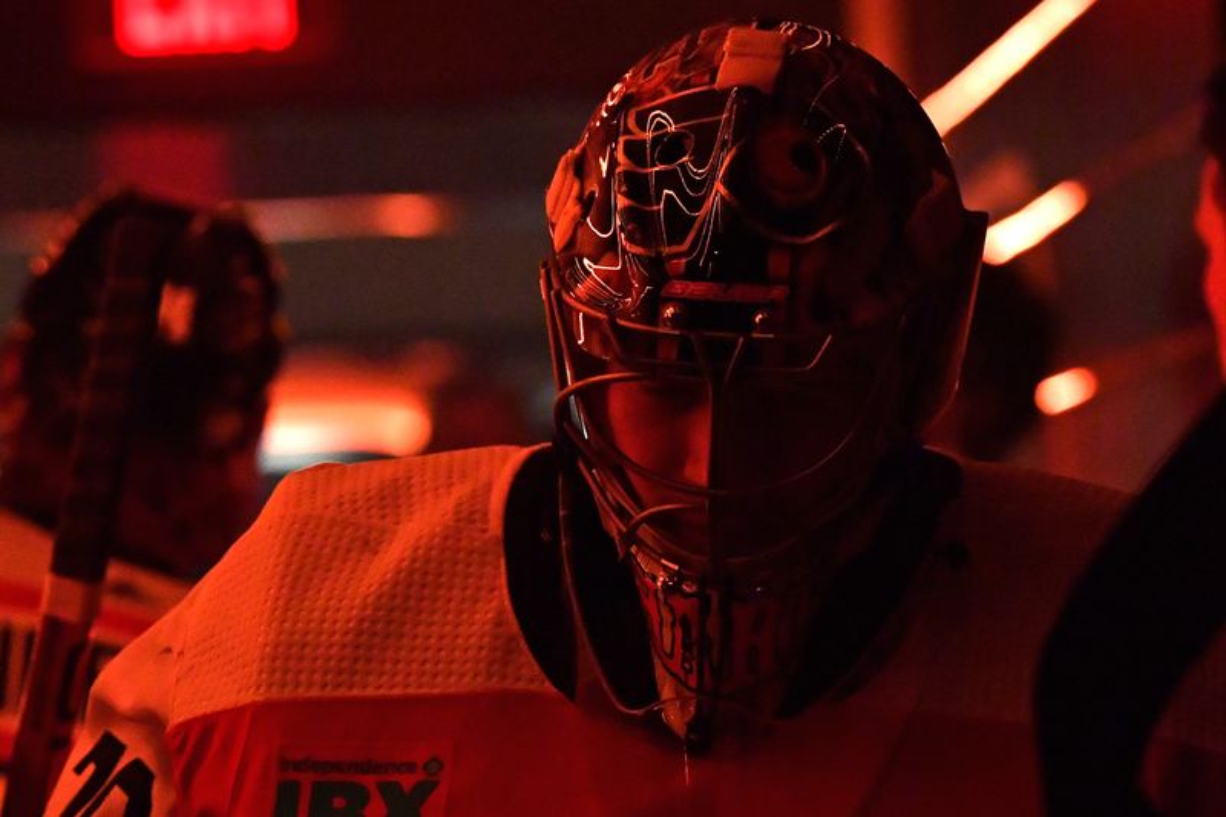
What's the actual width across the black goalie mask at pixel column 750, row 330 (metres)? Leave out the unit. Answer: 0.21
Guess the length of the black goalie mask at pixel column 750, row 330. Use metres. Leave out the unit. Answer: 0.36
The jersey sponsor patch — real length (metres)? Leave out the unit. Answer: 0.09
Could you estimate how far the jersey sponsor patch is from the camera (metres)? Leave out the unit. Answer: 1.55
